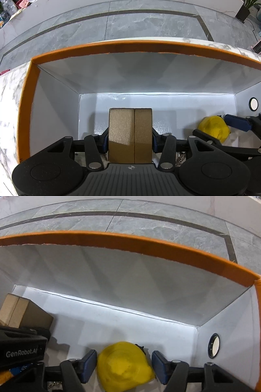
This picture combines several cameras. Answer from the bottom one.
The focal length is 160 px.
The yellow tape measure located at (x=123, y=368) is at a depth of 5.0in.
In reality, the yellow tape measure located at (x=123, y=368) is 1.8in wide.
